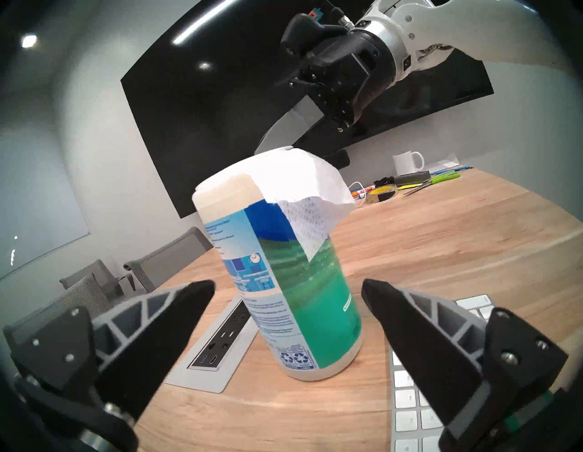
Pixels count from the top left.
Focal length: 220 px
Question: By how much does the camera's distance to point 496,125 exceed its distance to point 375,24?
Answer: It's 23.5in deeper.

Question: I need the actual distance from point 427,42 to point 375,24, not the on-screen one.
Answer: Around 2.3in.

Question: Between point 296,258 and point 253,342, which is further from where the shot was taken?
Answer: Probably point 253,342.

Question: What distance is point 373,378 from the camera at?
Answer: I'd say 7.2in.

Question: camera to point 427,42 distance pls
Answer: I'd say 7.3in.

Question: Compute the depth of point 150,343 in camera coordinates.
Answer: I'd say 2.4in.

